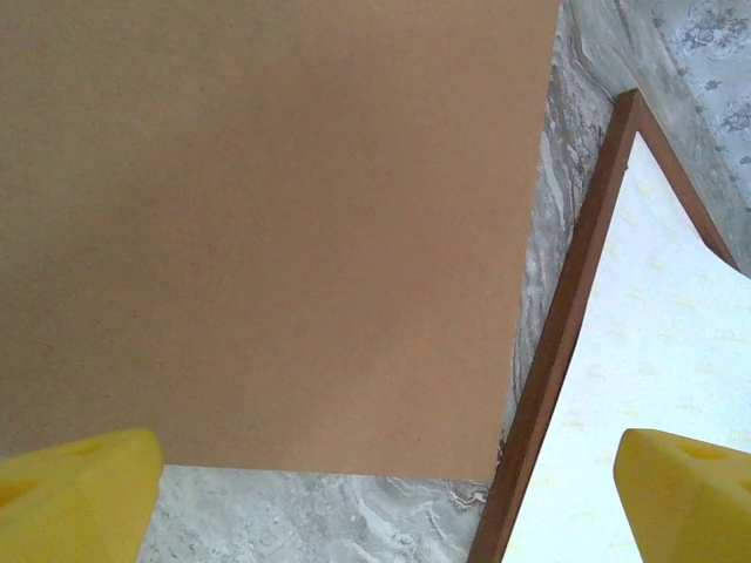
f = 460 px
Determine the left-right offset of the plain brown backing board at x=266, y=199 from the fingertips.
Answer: Estimate: 4.9 cm left.
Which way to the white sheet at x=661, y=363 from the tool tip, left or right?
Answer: From what I can see, right.
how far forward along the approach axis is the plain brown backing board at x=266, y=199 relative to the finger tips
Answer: Still 11.2 cm.
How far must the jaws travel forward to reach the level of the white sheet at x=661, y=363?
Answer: 26.0 cm.
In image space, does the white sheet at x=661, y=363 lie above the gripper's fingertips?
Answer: Yes.
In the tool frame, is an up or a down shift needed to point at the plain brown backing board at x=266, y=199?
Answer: Move the gripper up.
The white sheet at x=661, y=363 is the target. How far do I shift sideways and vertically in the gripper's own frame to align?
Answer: Shift 23.8 cm right and 16.1 cm down.
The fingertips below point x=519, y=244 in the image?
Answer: Yes.
